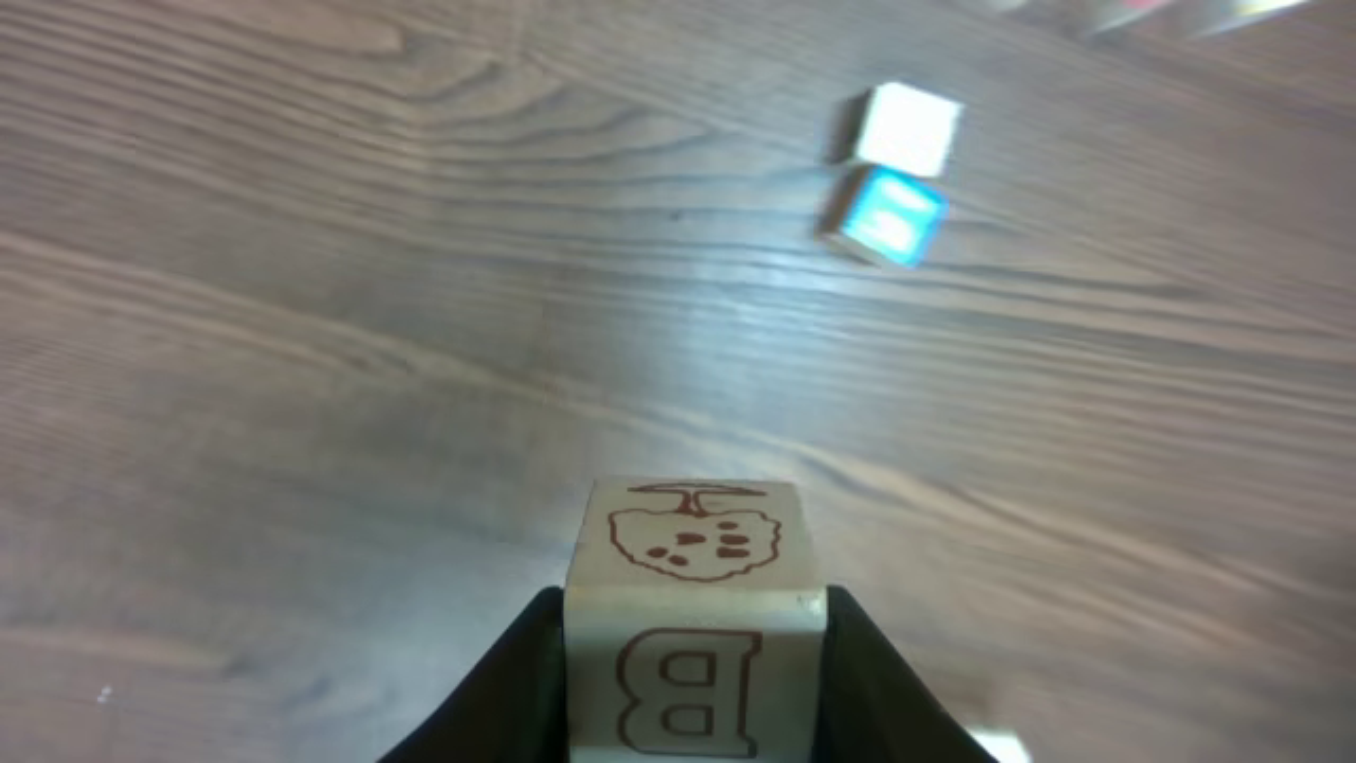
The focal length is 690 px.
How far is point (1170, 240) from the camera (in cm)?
31.6
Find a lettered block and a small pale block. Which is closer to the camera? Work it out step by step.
Lettered block: at (693, 590), depth ≈ 8.2 cm
Small pale block: at (912, 117), depth ≈ 26.8 cm
Compare the depths: 8.2 < 26.8
Closer: lettered block
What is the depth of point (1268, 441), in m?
0.335
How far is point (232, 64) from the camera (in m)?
0.273
